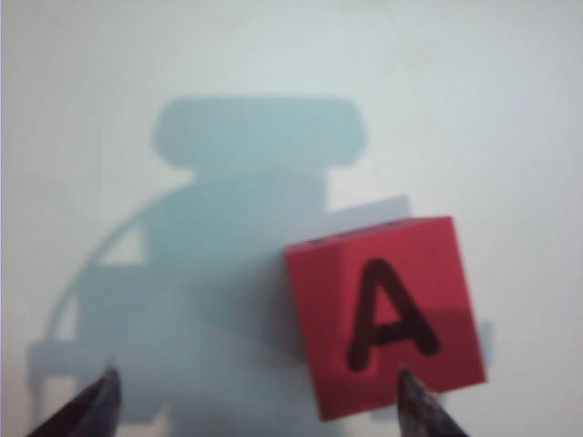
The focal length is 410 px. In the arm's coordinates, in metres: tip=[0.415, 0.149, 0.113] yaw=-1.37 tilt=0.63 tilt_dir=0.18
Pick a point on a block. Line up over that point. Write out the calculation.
Block: at (383, 305)
Spot straight below the gripper: (274, 321)
Gap right in the picture ~ 0.033 m
Gap up in the picture ~ 0.014 m
Picture right, in the arm's axes = (cos(yaw), sin(yaw)) = (cos(-1.37), sin(-1.37)) = (0.199, -0.980)
Picture up, in the arm's axes = (-sin(yaw), cos(yaw)) = (0.980, 0.199)
Move = gap right * picture right + gap up * picture up = 0.033 * (0.199, -0.980) + 0.014 * (0.980, 0.199) = (0.020, -0.030) m
New position = tip + move = (0.415, 0.149) + (0.020, -0.030) = (0.435, 0.119) m
Distance to move = sqrt(0.020**2 + (-0.030)**2) = 0.036 m
Lined up before the move (within 0.02 m)? 0.036 >= 0.02, so no
